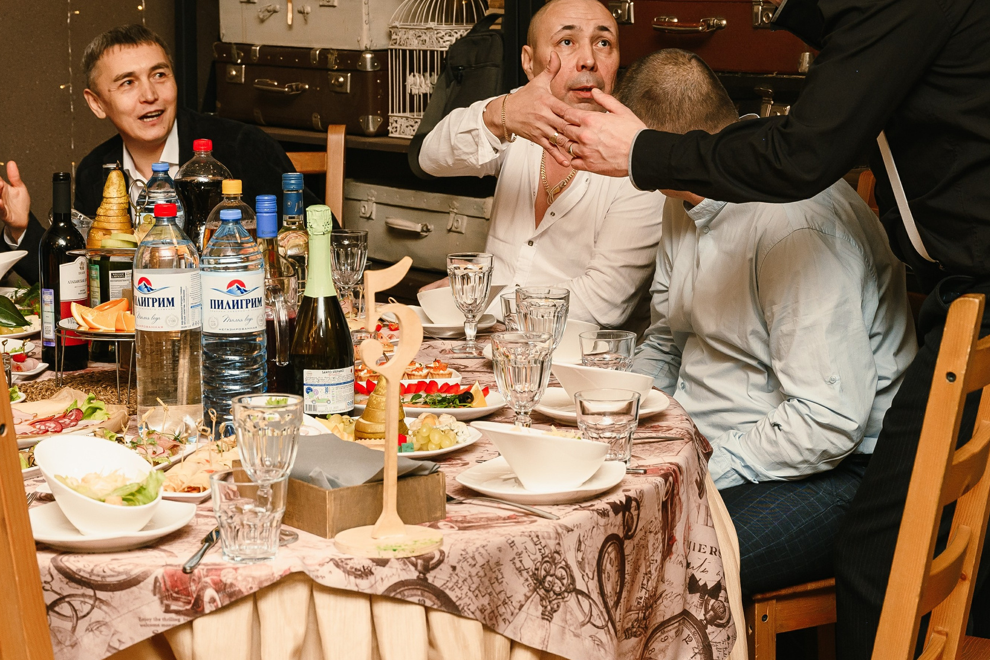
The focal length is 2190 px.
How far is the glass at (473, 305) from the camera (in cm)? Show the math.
Edge pixels: (470, 252), (470, 353)
Actual span ≈ 16.6 cm
Span in pixels = 353 − 252 = 101 px
Distance from the camera = focal length × actual span ÷ span in pixels = 2190 × 16.6 ÷ 101 = 359.9 cm
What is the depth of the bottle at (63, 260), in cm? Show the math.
Edge pixels: (59, 172), (67, 369)
Actual span ≈ 31.6 cm
Span in pixels = √((67 − 59)² + (369 − 172)²) = 197 px
Distance from the camera = focal length × actual span ÷ span in pixels = 2190 × 31.6 ÷ 197 = 351.3 cm
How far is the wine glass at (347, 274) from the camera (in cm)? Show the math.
Edge pixels: (352, 231), (347, 318)
Actual span ≈ 16.3 cm
Span in pixels = √((352 − 347)² + (318 − 231)²) = 87 px
Distance from the camera = focal length × actual span ÷ span in pixels = 2190 × 16.3 ÷ 87 = 410.3 cm
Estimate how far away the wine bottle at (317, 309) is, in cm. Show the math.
Edge pixels: (321, 204), (321, 414)
Actual span ≈ 30.4 cm
Span in pixels = 414 − 204 = 210 px
Distance from the camera = focal length × actual span ÷ span in pixels = 2190 × 30.4 ÷ 210 = 317.0 cm
